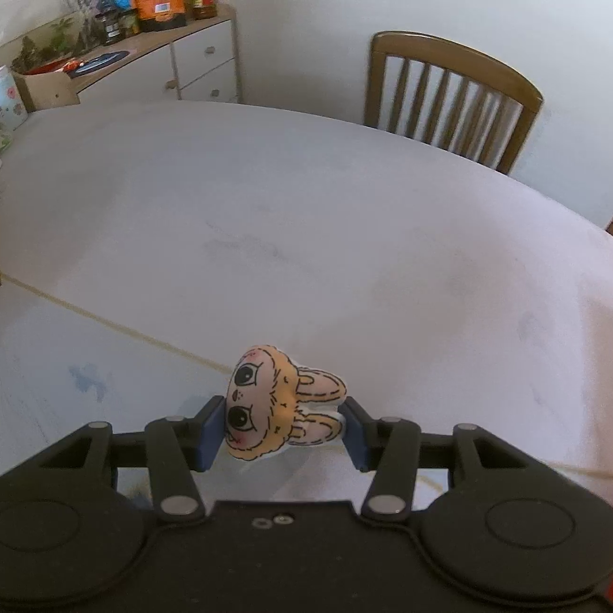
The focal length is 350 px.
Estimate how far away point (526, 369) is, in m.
0.192
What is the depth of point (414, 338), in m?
0.205
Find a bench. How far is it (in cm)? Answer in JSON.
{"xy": [292, 226], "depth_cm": 25.4}
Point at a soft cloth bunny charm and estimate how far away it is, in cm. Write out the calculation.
Pixel: (273, 405)
Edge pixels: (226, 403), (341, 403)
Span in the image = 341 − 226 = 115 px
Actual span ≈ 4.4 cm
Depth = focal length × actual span / span in the image = 350 × 4.4 / 115 = 13.4 cm
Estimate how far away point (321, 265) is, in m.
0.235
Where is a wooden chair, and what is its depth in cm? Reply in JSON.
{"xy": [457, 66], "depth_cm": 61.2}
